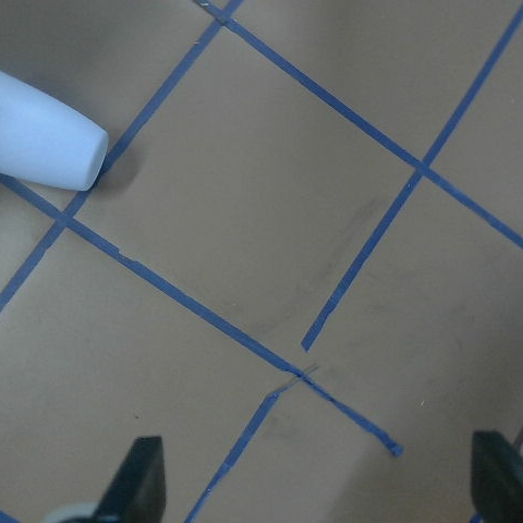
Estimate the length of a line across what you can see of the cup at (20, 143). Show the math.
Real size ≈ 6.9 cm
Edge pixels: (10, 175), (38, 91)
Apparent size = √((38 - 10)² + (175 - 91)²) = 89 px
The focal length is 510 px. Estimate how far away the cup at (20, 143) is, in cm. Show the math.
Depth = focal length · real size / apparent size = 510 · 6.9 / 89 = 39.5 cm
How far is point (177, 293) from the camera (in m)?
0.460
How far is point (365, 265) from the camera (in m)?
0.490
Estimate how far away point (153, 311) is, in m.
0.456
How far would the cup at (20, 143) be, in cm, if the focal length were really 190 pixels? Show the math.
Depth = focal length · real size / apparent size = 190 · 6.9 / 89 = 14.7 cm
